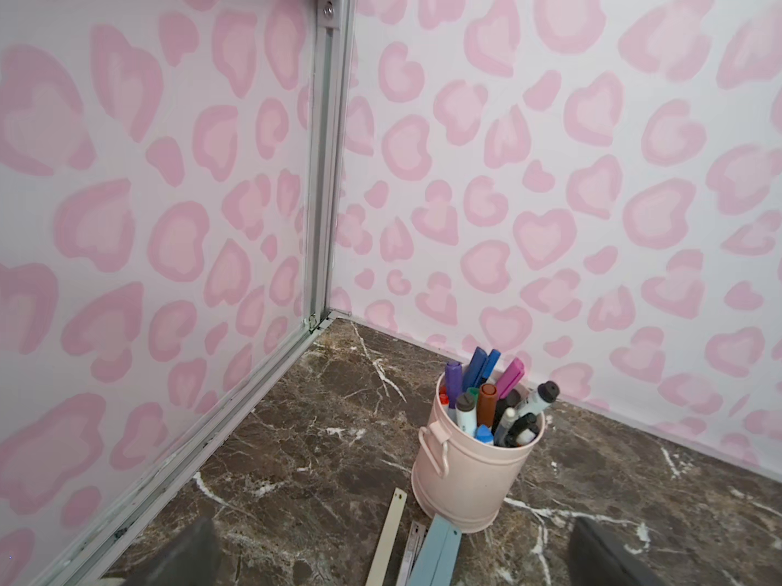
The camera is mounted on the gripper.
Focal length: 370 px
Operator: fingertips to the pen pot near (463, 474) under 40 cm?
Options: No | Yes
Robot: Yes
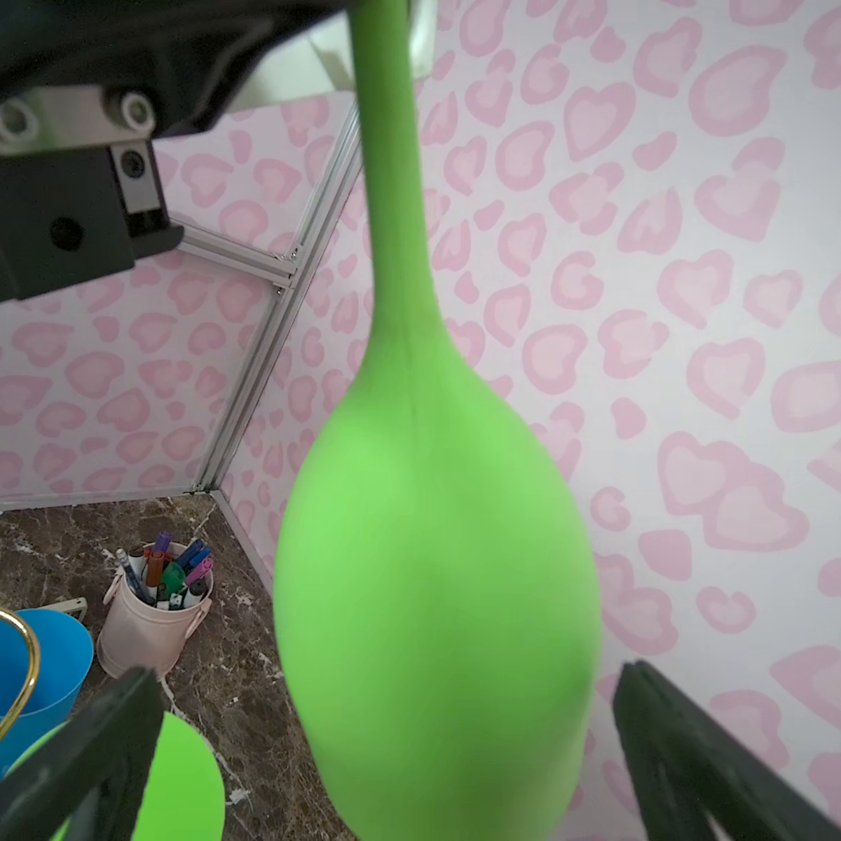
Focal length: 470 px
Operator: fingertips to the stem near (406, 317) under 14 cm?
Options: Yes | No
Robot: Yes
